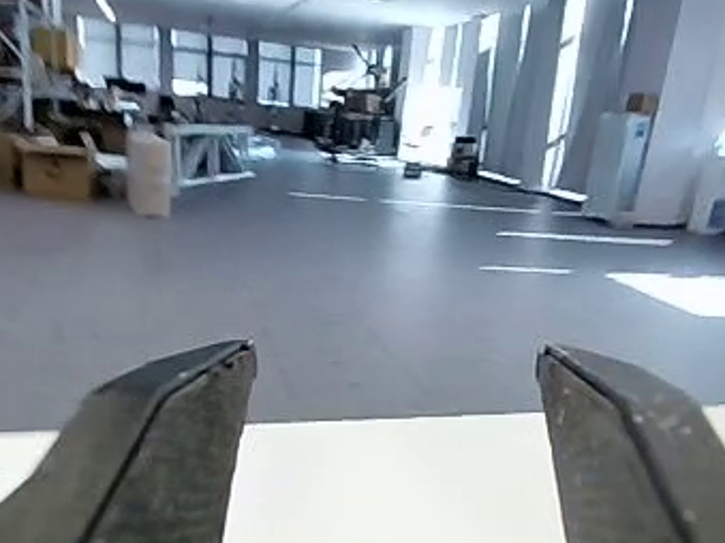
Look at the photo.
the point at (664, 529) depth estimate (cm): 6
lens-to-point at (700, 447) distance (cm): 6
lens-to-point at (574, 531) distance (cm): 8
